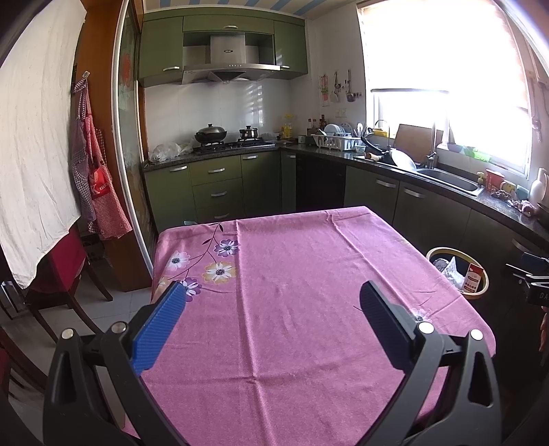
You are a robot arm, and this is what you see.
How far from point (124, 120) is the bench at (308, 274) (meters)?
1.51
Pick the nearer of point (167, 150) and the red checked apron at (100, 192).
red checked apron at (100, 192)
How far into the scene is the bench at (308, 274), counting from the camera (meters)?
0.41
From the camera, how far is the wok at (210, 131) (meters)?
1.80
